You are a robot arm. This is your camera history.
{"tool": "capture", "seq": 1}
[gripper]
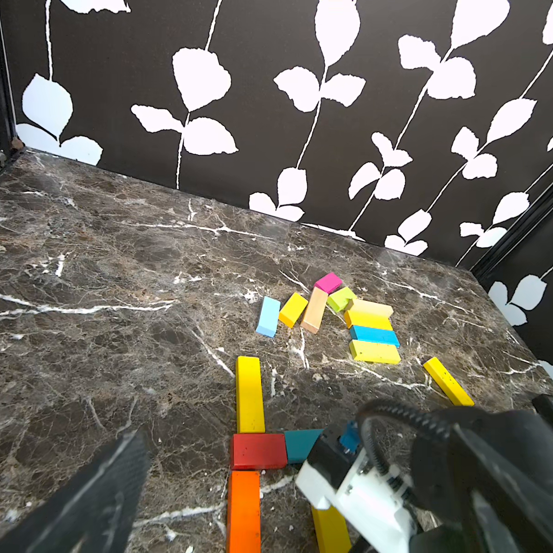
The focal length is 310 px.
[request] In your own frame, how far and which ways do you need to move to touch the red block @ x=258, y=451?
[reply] 1.4 in to the left, 8.9 in down, 6.0 in forward.
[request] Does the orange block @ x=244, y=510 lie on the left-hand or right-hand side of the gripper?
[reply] Left.
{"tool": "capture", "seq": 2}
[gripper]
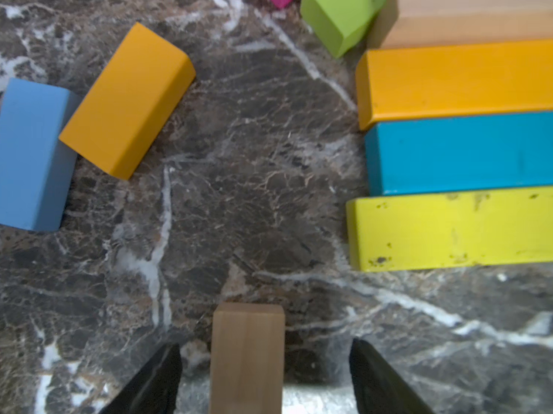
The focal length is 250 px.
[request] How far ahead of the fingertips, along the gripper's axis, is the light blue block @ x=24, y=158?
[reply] Approx. 1.7 in.
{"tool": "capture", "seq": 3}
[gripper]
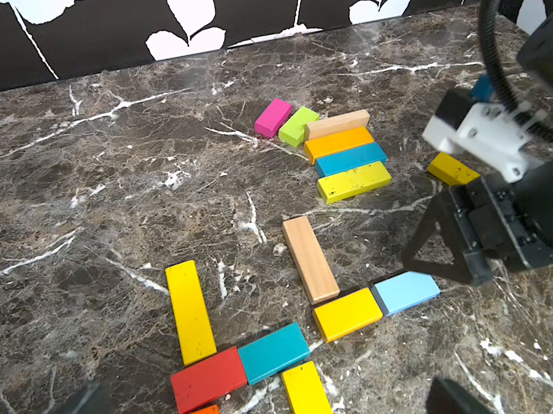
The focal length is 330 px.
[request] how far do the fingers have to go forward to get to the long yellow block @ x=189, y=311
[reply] Approx. 6.8 in.
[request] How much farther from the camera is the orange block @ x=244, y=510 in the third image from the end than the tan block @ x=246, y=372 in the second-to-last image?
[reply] 7.7 in.
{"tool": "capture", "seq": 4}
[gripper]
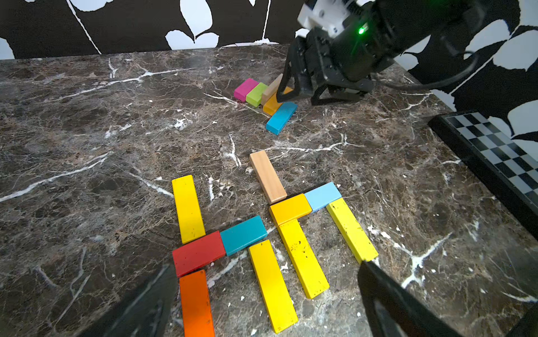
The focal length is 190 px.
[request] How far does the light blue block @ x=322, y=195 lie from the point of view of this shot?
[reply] Approx. 12.1 in.
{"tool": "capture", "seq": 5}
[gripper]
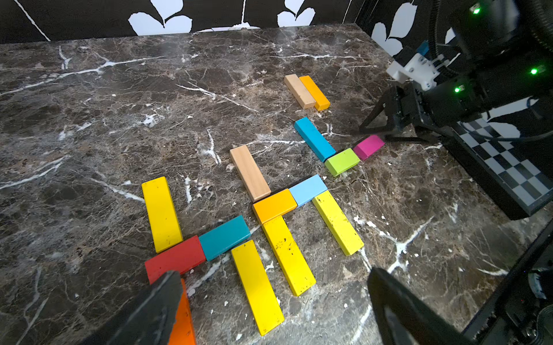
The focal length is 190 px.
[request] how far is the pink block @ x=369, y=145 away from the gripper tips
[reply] Approx. 13.5 in.
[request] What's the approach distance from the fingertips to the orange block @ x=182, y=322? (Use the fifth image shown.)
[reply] Approx. 1.9 in.
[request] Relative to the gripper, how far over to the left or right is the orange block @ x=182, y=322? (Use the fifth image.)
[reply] 3.6 in to the left.
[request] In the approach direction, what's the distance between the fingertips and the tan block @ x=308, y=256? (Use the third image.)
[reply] Approx. 8.8 in.
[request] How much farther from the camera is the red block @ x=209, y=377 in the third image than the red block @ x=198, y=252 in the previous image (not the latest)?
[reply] 1.6 in.
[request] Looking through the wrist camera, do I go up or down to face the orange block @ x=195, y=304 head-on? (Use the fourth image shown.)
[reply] Down.
